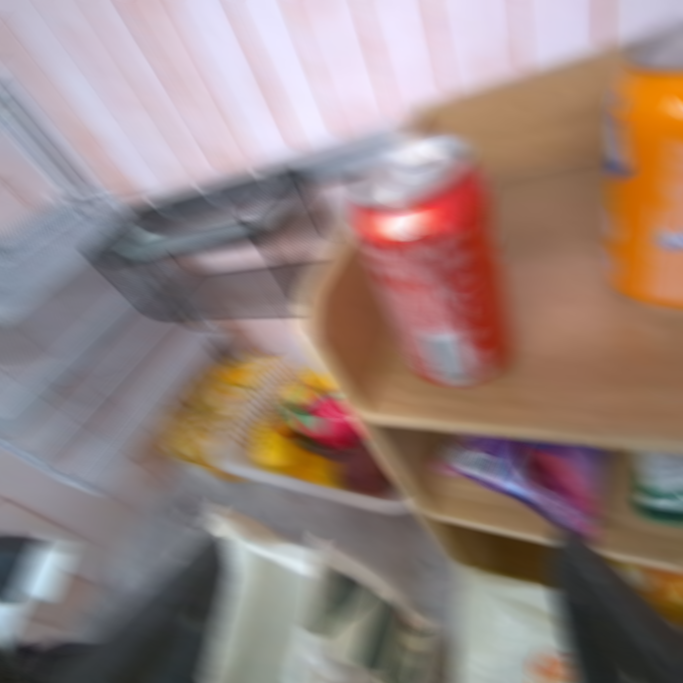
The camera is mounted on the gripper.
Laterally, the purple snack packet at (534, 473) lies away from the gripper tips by 117 mm right.
